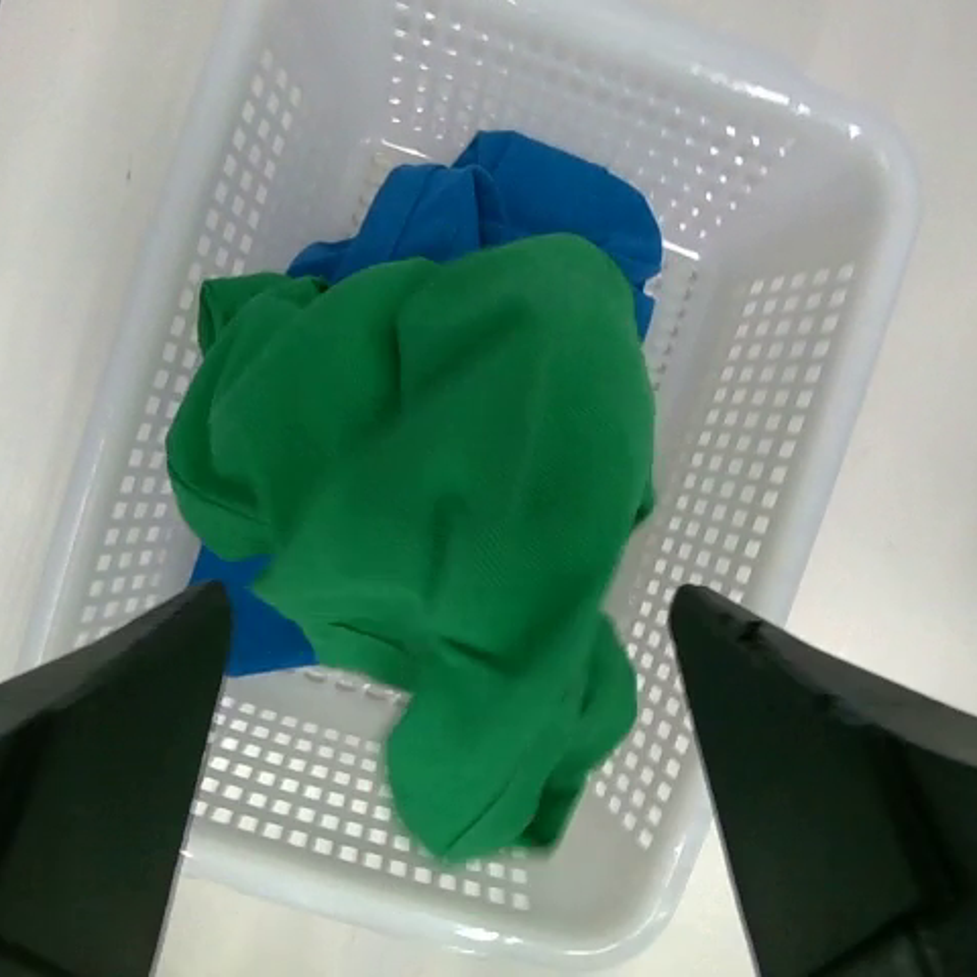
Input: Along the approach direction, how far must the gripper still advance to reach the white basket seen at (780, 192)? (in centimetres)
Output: 22.9 centimetres
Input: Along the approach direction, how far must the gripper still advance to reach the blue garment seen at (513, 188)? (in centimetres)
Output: 22.9 centimetres
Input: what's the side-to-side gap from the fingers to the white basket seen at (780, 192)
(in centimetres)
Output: 13.0 centimetres to the right
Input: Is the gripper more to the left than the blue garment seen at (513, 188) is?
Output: Yes
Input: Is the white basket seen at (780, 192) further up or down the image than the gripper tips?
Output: Up
